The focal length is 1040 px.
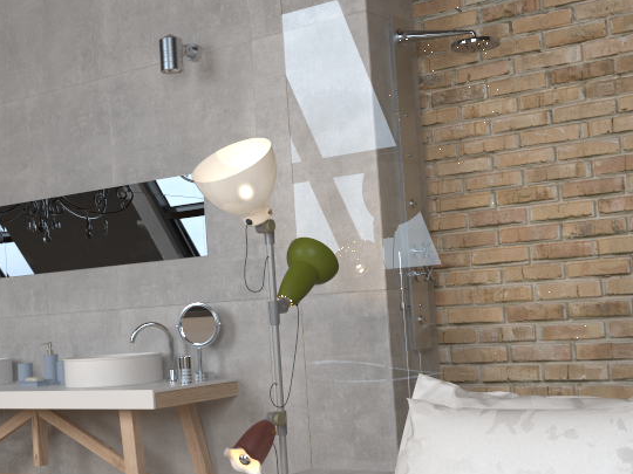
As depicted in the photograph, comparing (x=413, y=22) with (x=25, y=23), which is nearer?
(x=413, y=22)

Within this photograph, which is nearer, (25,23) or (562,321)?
(562,321)

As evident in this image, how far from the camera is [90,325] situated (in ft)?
16.5

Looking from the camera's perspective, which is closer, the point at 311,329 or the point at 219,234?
the point at 311,329

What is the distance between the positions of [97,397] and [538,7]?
230 centimetres

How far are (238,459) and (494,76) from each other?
1.41 meters

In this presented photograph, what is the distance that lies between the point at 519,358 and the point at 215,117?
2.01 m

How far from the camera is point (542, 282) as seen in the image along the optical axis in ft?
10.4

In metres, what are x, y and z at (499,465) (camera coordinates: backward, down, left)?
(-2.59, 0.56, -0.45)

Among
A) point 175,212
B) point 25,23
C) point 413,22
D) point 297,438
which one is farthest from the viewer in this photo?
point 25,23

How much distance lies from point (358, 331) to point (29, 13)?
2.84 metres

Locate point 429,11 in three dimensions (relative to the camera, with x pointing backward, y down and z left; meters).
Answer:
(-3.38, -0.72, -0.36)

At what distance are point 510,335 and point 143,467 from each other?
177 centimetres

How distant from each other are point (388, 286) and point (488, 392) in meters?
0.55

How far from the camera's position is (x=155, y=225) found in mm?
4804

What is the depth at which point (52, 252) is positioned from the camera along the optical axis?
5.17m

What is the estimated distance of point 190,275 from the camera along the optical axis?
469 cm

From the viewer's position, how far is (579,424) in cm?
256

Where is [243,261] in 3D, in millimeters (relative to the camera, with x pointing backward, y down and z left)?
(-4538, 108, 321)

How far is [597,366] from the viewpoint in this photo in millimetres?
3072

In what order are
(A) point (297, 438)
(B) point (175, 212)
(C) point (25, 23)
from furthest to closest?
1. (C) point (25, 23)
2. (B) point (175, 212)
3. (A) point (297, 438)

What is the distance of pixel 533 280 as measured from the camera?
125 inches

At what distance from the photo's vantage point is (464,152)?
3307 mm
